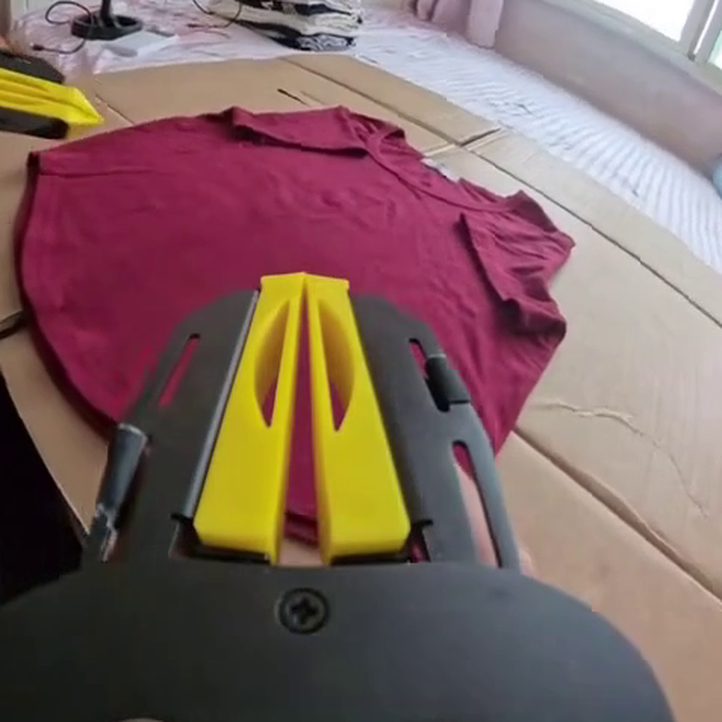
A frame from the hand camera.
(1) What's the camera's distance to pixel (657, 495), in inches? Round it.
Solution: Around 14 in.
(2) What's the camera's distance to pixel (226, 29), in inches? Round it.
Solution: Around 39 in.
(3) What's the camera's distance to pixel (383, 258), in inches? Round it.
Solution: Around 18 in.
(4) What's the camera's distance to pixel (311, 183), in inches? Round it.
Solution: Around 20 in.
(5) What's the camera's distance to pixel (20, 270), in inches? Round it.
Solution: Around 12 in.
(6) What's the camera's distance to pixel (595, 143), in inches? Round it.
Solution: Around 52 in.
